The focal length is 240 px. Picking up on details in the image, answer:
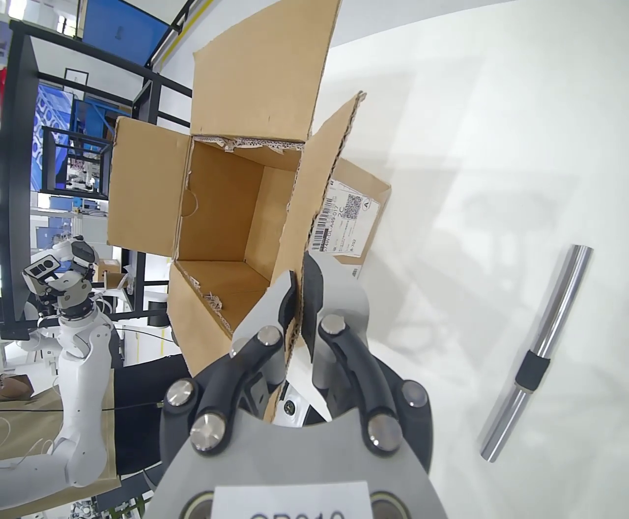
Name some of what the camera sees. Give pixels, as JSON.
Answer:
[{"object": "dark band", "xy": [535, 370]}]

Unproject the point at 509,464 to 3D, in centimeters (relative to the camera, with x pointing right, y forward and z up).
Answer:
(20.9, 22.0, -21.2)

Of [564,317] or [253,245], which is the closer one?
[564,317]

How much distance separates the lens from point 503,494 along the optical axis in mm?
220

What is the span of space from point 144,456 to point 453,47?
1.233 meters

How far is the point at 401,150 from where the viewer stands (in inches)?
12.10

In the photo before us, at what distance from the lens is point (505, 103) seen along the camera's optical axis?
0.226 metres

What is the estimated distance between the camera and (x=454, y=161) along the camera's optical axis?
262mm

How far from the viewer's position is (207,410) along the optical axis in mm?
62

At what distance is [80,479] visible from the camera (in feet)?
1.707

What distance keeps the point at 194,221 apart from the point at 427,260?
0.402 m

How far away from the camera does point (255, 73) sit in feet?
0.786

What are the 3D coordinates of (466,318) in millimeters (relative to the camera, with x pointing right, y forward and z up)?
(175, 255, -68)

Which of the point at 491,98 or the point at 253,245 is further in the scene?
the point at 253,245

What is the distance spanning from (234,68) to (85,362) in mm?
642

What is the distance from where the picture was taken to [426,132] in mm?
284

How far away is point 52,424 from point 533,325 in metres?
1.092

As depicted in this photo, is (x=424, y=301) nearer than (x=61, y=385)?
Yes
